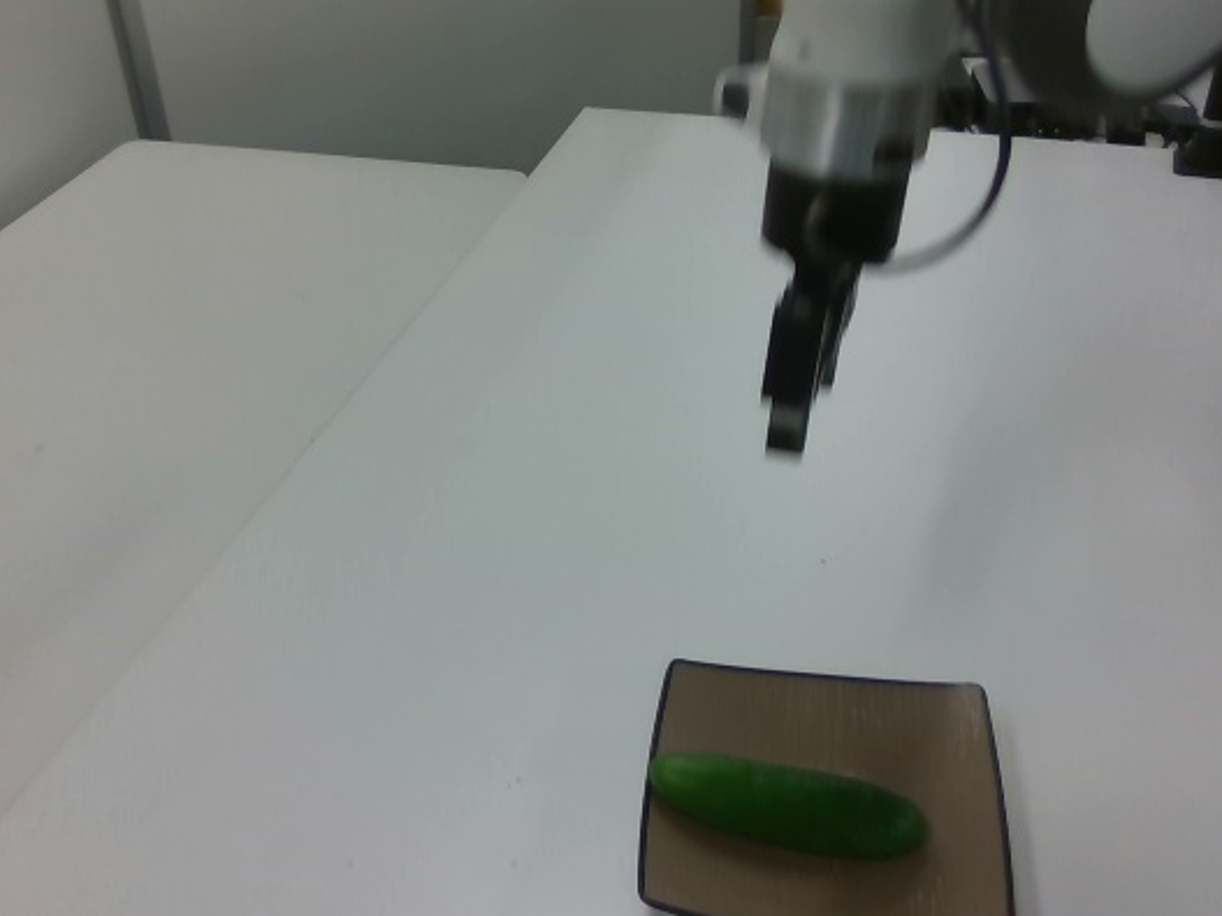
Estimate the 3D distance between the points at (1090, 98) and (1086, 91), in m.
0.005
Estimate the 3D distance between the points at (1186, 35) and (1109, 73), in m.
0.034
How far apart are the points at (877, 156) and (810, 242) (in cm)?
5.8
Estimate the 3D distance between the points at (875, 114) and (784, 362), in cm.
13.5
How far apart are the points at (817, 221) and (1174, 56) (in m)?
0.189
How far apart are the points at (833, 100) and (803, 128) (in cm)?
2.2
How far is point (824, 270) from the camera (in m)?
0.763
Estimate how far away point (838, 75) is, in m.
0.701
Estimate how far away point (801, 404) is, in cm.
76.7
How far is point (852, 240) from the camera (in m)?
0.752
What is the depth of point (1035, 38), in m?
0.627
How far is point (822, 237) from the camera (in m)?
0.754
